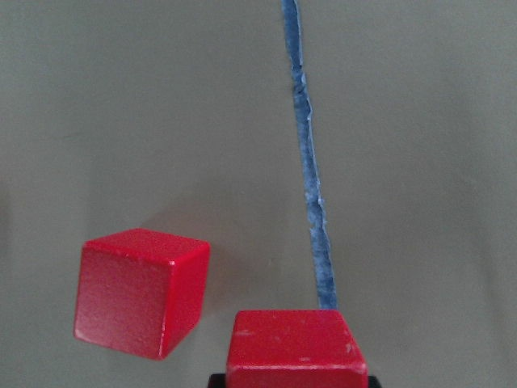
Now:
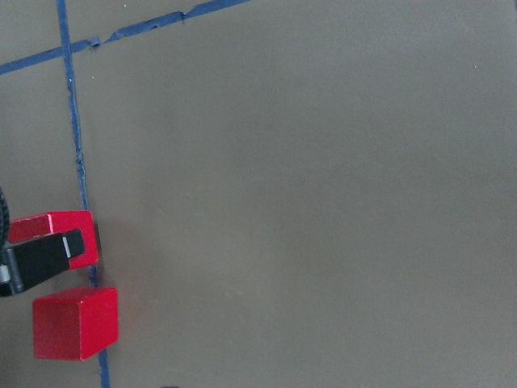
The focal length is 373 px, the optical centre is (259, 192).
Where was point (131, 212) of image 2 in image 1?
[406, 183]
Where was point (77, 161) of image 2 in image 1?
[296, 89]
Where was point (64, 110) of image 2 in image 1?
out of view
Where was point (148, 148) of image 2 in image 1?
[447, 63]
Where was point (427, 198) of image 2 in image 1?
out of view
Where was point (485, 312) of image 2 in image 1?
out of view
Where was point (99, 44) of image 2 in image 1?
out of view
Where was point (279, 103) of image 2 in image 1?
out of view
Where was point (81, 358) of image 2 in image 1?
out of view
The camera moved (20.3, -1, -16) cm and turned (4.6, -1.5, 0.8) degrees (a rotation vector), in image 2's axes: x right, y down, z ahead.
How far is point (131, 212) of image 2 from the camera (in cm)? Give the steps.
Match in image 1: (406, 183)
Lens distortion: small
With the camera's turn undone = (406, 183) rotated by (-4.6, 1.5, -0.8) degrees = (418, 211)
Shift in x = 418 − 131 = 287 px
Pixels from centre = 418 − 259 = 159 px
Depth = (focal length × move right − pixels from centre × move ahead) ÷ shift = (373 × 20.3 − 159 × (-16)) ÷ 287 = (7571.9 − (-2544)) ÷ 287 = 10115.9 ÷ 287 = 35.2 cm
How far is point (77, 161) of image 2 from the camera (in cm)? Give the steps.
Match in image 1: (296, 89)
Lens distortion: small
With the camera's turn undone = (296, 89) rotated by (-4.6, 1.5, -0.8) degrees = (304, 120)
Shift in x = 304 − 77 = 227 px
Pixels from centre = 304 − 259 = 45 px
Depth = (focal length × move right − pixels from centre × move ahead) ÷ shift = (373 × 20.3 − 45 × (-16)) ÷ 227 = (7571.9 − (-720)) ÷ 227 = 8291.9 ÷ 227 = 36.5 cm
